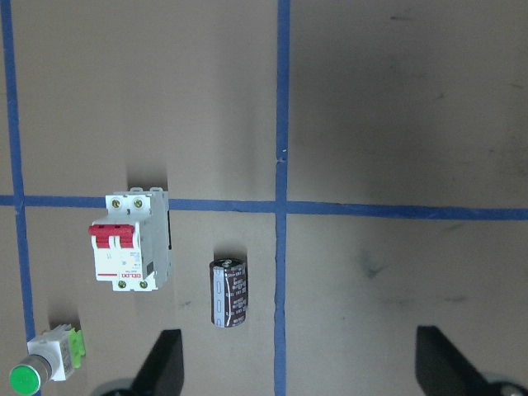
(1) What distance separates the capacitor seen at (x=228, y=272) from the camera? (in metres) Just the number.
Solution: 0.31
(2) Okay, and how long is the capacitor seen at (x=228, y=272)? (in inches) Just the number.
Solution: 2
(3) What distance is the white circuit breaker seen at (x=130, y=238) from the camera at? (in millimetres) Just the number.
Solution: 277
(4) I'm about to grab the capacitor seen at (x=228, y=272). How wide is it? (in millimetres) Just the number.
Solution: 31
